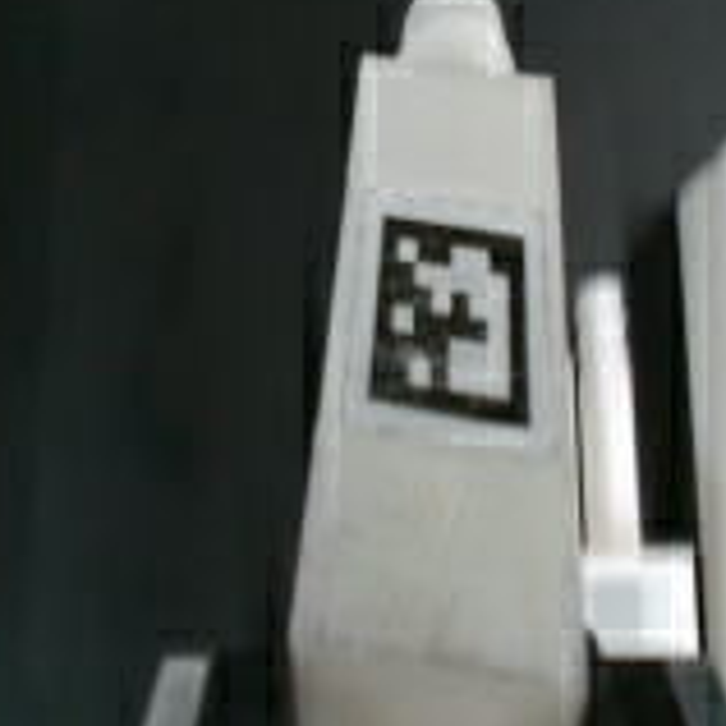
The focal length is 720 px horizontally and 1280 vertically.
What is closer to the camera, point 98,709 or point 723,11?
point 98,709

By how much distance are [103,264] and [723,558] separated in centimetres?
18.7

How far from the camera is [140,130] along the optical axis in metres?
0.220

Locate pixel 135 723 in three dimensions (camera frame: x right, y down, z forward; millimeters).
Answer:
(-63, 56, 206)

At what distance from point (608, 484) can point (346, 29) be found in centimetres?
11.2

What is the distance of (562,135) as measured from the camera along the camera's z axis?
0.761 ft

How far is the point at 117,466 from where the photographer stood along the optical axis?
0.211m

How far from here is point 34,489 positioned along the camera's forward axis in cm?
20.9

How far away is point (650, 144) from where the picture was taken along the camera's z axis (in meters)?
0.234

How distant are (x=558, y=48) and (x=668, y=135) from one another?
40 mm

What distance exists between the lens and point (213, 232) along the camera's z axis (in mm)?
219

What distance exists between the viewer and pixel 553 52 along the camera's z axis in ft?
0.768

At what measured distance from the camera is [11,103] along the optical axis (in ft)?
0.714

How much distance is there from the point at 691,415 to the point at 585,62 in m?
0.072

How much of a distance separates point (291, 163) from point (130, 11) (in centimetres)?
5.5

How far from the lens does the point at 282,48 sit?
0.226 m

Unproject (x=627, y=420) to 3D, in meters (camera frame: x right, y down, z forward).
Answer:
(0.078, 0.010, 0.213)

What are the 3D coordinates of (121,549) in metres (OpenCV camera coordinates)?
(-0.068, 0.030, 0.209)

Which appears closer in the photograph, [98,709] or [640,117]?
[98,709]
